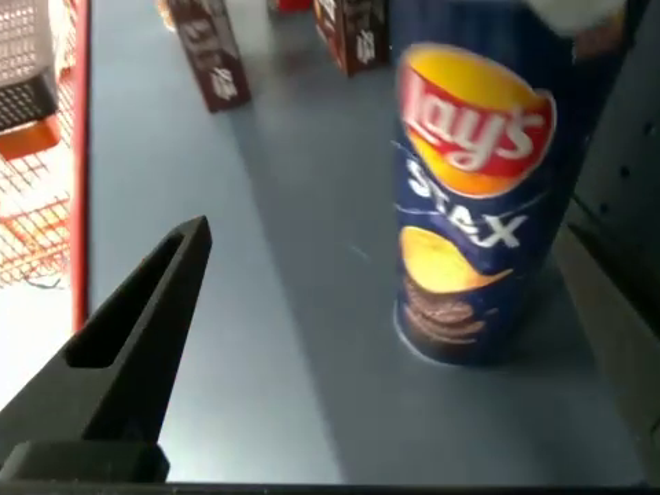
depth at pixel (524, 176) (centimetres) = 13.6
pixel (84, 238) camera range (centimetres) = 34.9
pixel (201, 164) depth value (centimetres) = 38.5
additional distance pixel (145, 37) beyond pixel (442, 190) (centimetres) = 37.8
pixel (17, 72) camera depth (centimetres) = 64.7
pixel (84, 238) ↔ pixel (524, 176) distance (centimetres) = 32.2
